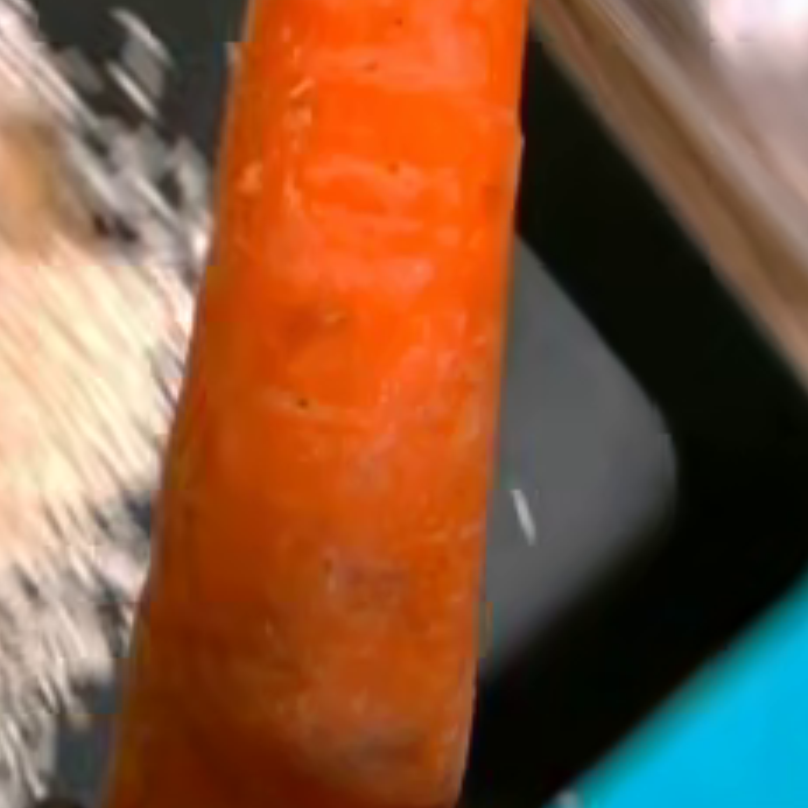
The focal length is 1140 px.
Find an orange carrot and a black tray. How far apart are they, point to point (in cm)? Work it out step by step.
Orange carrot: pixel (330, 414), depth ≈ 8.4 cm
Black tray: pixel (617, 484), depth ≈ 22.1 cm
Gap in the image plane ≈ 6.4 cm
Depth gap = 22.1 - 8.4 = 13.7 cm
Straight-line distance = sqrt(gap in the image plane^2 + depth gap^2) = sqrt(6.4^2 + 13.7^2) = 15.1 cm
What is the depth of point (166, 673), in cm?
8.5
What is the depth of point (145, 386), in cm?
21.2
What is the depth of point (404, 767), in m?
0.08
